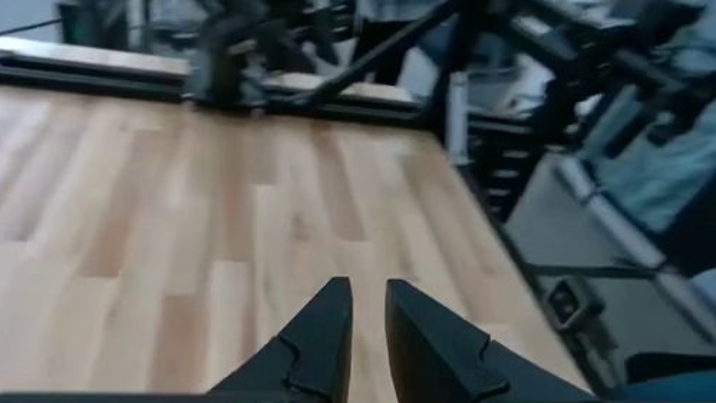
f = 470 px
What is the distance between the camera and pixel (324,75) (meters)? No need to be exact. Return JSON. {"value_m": 0.88}
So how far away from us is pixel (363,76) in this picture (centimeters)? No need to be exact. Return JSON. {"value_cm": 80}
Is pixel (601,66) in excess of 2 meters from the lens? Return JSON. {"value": false}
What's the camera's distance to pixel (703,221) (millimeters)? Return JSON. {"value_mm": 2502}
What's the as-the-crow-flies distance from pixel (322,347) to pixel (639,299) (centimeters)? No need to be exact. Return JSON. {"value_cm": 264}
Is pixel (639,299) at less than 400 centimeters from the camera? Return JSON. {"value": true}
